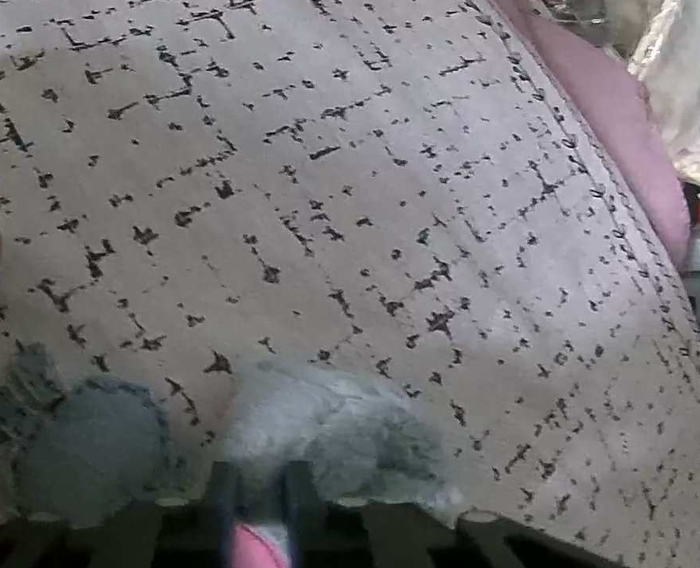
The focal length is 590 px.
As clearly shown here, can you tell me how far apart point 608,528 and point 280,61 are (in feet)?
1.02

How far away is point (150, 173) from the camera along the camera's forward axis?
23.1 cm

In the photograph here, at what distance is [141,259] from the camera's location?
217 mm

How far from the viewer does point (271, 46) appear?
11.49 inches

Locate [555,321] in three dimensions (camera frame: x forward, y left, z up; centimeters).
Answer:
(33.4, -12.2, -2.0)

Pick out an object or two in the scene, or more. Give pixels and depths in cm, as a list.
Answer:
- round grey-blue knitted soft toy (87, 442): 16.8 cm
- pink pillow (624, 126): 49.4 cm
- fluffy grey plush toy (348, 426): 16.0 cm
- patterned grey bedspread (269, 126): 27.3 cm

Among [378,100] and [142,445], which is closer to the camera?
[142,445]

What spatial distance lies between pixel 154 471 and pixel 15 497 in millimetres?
47

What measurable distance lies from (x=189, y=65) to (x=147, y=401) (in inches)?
6.48

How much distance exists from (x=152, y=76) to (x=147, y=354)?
0.435ft

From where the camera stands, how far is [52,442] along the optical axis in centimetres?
16.3

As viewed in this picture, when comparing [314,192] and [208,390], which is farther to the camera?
[314,192]

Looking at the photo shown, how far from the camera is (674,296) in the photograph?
1.377 feet

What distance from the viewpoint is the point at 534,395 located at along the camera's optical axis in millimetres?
300

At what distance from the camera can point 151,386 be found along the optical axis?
198mm

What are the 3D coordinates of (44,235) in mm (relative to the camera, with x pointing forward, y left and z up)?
(198, 113, 20)

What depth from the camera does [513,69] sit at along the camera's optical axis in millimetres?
400

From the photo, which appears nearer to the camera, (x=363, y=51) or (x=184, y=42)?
(x=184, y=42)
